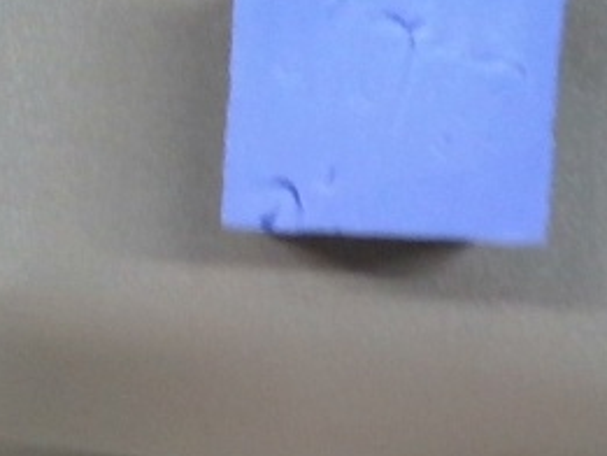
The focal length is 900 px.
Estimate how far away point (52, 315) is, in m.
0.227
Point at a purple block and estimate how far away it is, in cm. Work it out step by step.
Pixel: (396, 31)
Edge pixels: (234, 62), (556, 89)
Size in the image = sqrt((556 - 234)**2 + (89 - 62)**2) = 323 px
Real size ~ 5.6 cm
Distance from the camera = focal length * real size / size in the image = 900 * 5.6 / 323 = 15.6 cm
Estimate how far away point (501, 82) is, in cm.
15.8
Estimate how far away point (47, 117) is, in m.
0.219
